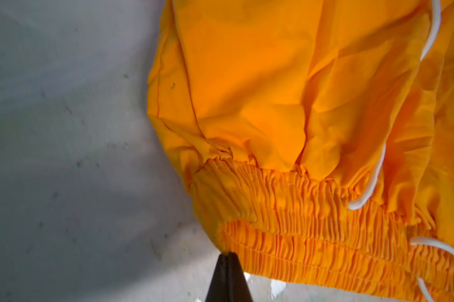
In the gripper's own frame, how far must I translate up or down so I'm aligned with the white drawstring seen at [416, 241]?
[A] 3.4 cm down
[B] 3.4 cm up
[A] 3.4 cm down

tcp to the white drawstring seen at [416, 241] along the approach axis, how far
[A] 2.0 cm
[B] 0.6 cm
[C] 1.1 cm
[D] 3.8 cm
[D] 3.8 cm

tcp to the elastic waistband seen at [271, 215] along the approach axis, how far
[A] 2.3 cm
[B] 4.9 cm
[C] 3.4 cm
[C] 3.4 cm

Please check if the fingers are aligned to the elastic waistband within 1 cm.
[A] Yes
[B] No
[B] No

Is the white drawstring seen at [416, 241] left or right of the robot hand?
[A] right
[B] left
[A] right

